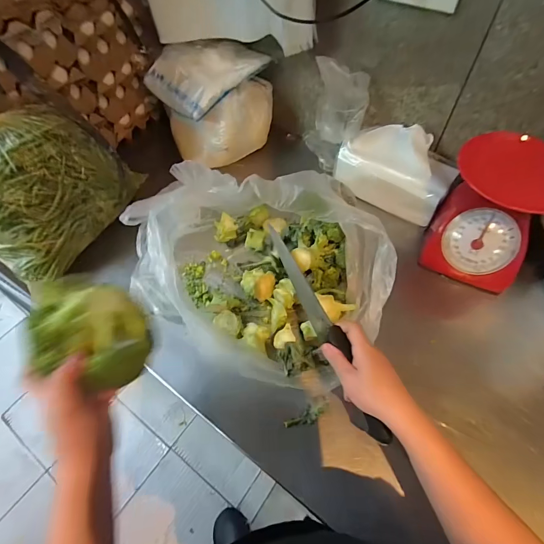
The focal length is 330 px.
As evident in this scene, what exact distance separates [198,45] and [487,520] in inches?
33.15

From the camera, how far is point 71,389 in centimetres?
29.1

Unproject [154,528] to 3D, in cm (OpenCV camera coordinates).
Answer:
(-37.5, 81.7, 106.4)

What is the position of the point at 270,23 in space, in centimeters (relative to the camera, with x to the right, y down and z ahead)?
(-0.3, -45.0, 60.6)

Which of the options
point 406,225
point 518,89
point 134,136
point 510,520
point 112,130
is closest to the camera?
point 510,520

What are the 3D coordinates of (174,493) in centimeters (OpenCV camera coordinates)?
(-32.8, 74.1, 111.9)

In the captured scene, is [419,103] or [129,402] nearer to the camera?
[419,103]

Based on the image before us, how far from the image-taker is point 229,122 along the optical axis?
2.183 ft

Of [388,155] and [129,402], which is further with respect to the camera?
[129,402]

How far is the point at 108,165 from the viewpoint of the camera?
1.931 ft

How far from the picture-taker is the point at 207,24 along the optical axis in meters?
0.62

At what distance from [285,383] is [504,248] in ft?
1.30

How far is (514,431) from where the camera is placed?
436mm

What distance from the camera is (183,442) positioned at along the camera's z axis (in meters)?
1.20

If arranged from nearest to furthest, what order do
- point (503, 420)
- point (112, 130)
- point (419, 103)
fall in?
point (503, 420) → point (419, 103) → point (112, 130)

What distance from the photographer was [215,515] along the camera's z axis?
106.8 centimetres

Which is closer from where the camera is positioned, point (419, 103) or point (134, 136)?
point (419, 103)

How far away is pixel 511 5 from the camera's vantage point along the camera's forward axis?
0.44 meters

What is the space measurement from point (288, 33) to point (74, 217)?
0.47 metres

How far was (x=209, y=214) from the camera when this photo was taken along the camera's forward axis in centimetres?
62.8

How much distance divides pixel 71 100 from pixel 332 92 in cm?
51.9

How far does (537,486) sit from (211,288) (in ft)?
1.67

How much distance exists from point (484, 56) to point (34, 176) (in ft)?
2.27
